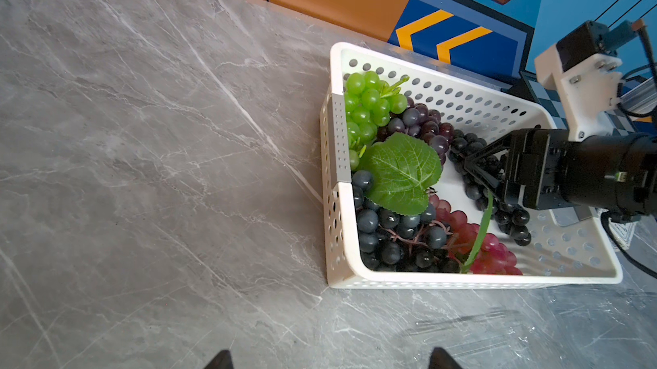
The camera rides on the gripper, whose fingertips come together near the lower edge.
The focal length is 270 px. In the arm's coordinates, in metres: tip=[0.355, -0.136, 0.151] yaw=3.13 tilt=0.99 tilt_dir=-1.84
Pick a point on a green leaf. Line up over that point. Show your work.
Green leaf: at (402, 163)
Where the gripper would land: (270, 360)
Offset right in the image: about 0.091 m
Offset up in the image: about 0.147 m
Image right, in the arm's axes = (cos(yaw), sin(yaw)) = (cos(3.13), sin(3.13)) = (-1.000, 0.012)
Image up, in the arm's axes = (-sin(yaw), cos(yaw)) = (-0.012, -1.000)
Move = offset right * image right + offset up * image up = 0.091 * (-1.000, 0.012) + 0.147 * (-0.012, -1.000) = (-0.093, -0.146) m
Goal = tip + move = (0.355, -0.136) + (-0.093, -0.146) = (0.262, -0.282) m
Distance to move = sqrt((-0.093)^2 + (-0.146)^2) = 0.173 m
Lined up before the move (within 0.02 m)? 0.173 >= 0.02, so no
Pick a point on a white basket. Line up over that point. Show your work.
White basket: at (569, 253)
Where the gripper would land: (270, 360)
Offset right in the image: about 0.312 m
Offset up in the image: about 0.097 m
Image right, in the arm's axes = (cos(yaw), sin(yaw)) = (cos(3.13), sin(3.13)) = (-1.000, 0.012)
Image up, in the arm's axes = (-sin(yaw), cos(yaw)) = (-0.012, -1.000)
Move = offset right * image right + offset up * image up = 0.312 * (-1.000, 0.012) + 0.097 * (-0.012, -1.000) = (-0.313, -0.093) m
Goal = tip + move = (0.355, -0.136) + (-0.313, -0.093) = (0.042, -0.229) m
Distance to move = sqrt((-0.313)^2 + (-0.093)^2) = 0.327 m
Lined up before the move (within 0.02 m)? 0.327 >= 0.02, so no
